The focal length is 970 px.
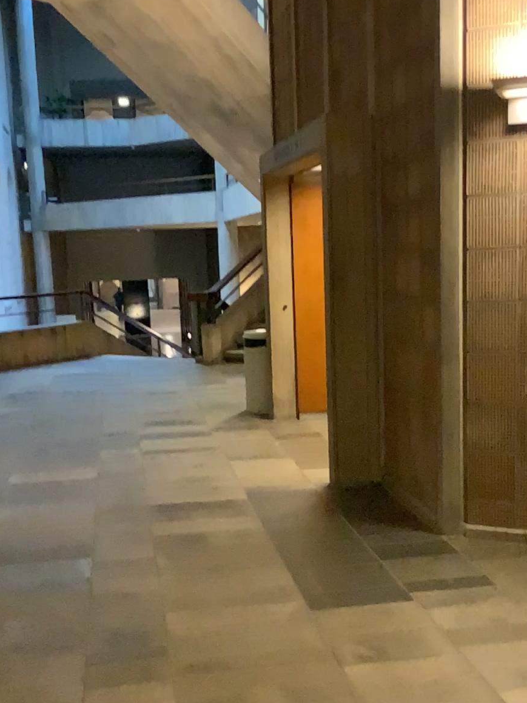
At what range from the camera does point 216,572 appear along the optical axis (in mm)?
4376

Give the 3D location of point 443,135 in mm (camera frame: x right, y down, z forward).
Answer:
(864, -1033, 4669)

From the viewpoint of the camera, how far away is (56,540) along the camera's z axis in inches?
192

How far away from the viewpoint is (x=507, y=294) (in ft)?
15.3

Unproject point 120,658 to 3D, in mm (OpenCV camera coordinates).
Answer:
(-521, 1120, 3480)

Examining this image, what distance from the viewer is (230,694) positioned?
3166 mm

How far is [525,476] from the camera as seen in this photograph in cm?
473

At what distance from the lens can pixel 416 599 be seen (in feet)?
13.0

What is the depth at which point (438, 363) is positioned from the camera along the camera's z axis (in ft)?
15.9

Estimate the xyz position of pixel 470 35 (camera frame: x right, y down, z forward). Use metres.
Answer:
(0.97, -1.47, 4.57)

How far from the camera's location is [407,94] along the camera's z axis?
500 centimetres

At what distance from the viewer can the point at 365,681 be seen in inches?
127
